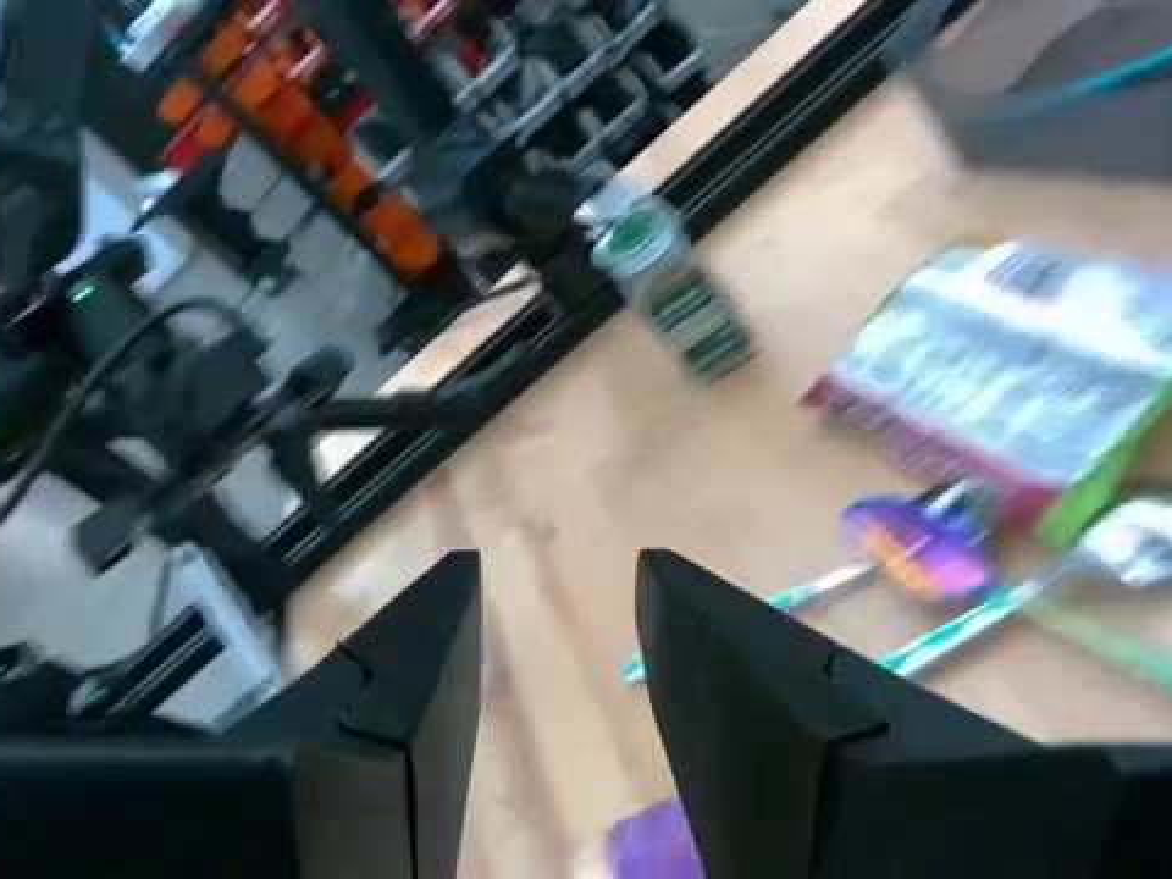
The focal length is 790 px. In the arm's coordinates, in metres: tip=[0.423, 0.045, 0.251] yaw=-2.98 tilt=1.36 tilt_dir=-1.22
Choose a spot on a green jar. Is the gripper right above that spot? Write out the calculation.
Green jar: pixel (658, 277)
Where the gripper would land: below the picture
Error right in the picture ≈ -0.007 m
Error up in the picture ≈ 0.326 m
Picture right, in the arm's axes = (cos(yaw), sin(yaw)) = (cos(-2.98), sin(-2.98)) = (-0.987, -0.161)
Picture up, in the arm's axes = (-sin(yaw), cos(yaw)) = (0.161, -0.987)
Move = error right × picture right + error up × picture up = -0.007 × (-0.987, -0.161) + 0.326 × (0.161, -0.987) = (0.059, -0.321) m
New position = tip + move = (0.423, 0.045) + (0.059, -0.321) = (0.482, -0.276) m
Distance to move = √(0.059² + (-0.321)²) = 0.326 m
Lined up (within 0.02 m)? 0.326 ≥ 0.02, so no
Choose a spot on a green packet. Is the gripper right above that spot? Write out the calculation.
Green packet: pixel (1038, 367)
Where the gripper would land: below the picture
Error right in the picture ≈ 0.103 m
Error up in the picture ≈ 0.195 m
Picture right, in the arm's axes = (cos(yaw), sin(yaw)) = (cos(-2.98), sin(-2.98)) = (-0.987, -0.161)
Picture up, in the arm's axes = (-sin(yaw), cos(yaw)) = (0.161, -0.987)
Move = error right × picture right + error up × picture up = 0.103 × (-0.987, -0.161) + 0.195 × (0.161, -0.987) = (-0.070, -0.209) m
New position = tip + move = (0.423, 0.045) + (-0.070, -0.209) = (0.353, -0.164) m
Distance to move = √((-0.070)² + (-0.209)²) = 0.220 m
Lined up (within 0.02 m)? 0.220 ≥ 0.02, so no
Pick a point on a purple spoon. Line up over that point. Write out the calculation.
Purple spoon: pixel (916, 528)
Where the gripper would land: below the picture
Error right in the picture ≈ 0.032 m
Error up in the picture ≈ 0.151 m
Picture right, in the arm's axes = (cos(yaw), sin(yaw)) = (cos(-2.98), sin(-2.98)) = (-0.987, -0.161)
Picture up, in the arm's axes = (-sin(yaw), cos(yaw)) = (0.161, -0.987)
Move = error right × picture right + error up × picture up = 0.032 × (-0.987, -0.161) + 0.151 × (0.161, -0.987) = (-0.007, -0.154) m
New position = tip + move = (0.423, 0.045) + (-0.007, -0.154) = (0.416, -0.109) m
Distance to move = √((-0.007)² + (-0.154)²) = 0.154 m
Lined up already (within 0.02 m)? 0.154 ≥ 0.02, so no
